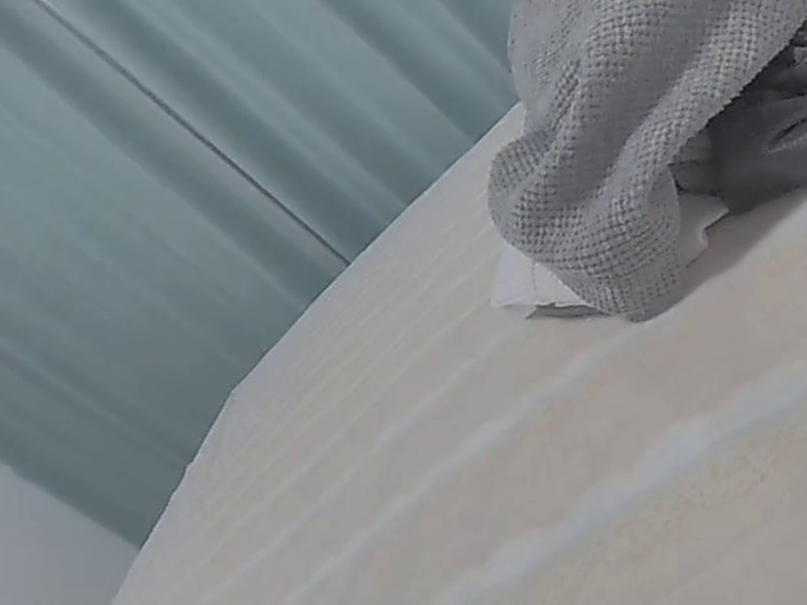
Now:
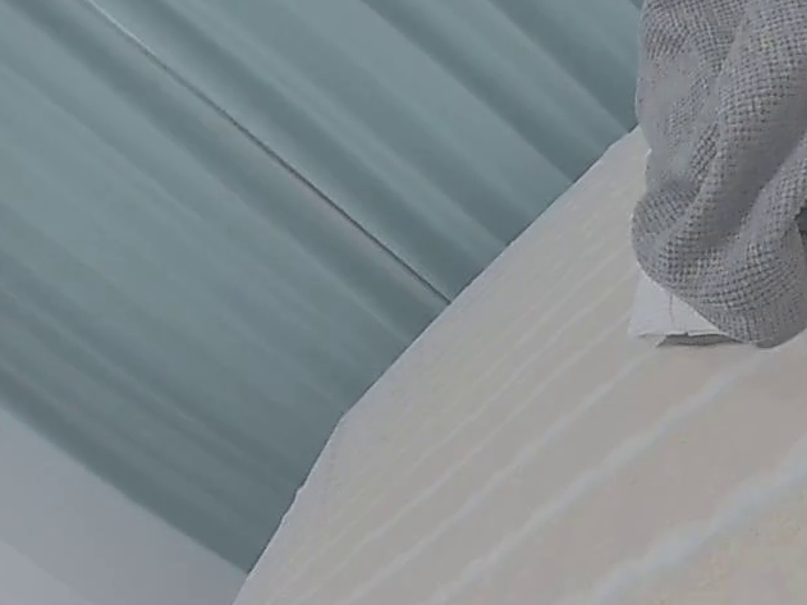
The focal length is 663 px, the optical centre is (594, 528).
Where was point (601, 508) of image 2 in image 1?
[450, 505]
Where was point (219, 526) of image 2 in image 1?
[118, 506]
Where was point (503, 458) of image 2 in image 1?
[366, 441]
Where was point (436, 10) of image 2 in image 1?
out of view
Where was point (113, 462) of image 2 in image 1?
[3, 439]
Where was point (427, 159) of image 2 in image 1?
[327, 118]
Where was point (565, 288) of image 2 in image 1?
[450, 254]
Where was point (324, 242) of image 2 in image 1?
[217, 204]
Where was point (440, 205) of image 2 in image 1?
[339, 166]
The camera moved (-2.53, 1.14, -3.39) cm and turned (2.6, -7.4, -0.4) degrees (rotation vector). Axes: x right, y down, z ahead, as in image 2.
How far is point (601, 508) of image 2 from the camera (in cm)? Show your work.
In image 1: (450, 505)
Lens distortion: small
With the camera's turn undone = (450, 505) rotated by (-2.6, 7.4, 0.4) degrees = (538, 535)
Shift in x = 538 − 601 = -63 px
Pixels from centre = 538 − 594 = -56 px
Depth = (focal length × move right − pixels from centre × move ahead) ÷ shift = (663 × (-2.53) − (-56) × (-3.39)) ÷ (-63) = (-1677.39 − 189.84) ÷ (-63) = -1867.23 ÷ (-63) = 29.6 cm
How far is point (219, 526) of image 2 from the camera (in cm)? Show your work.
In image 1: (118, 506)
Lens distortion: too large to triangulate
Depth by eye ≈ 233.4 cm
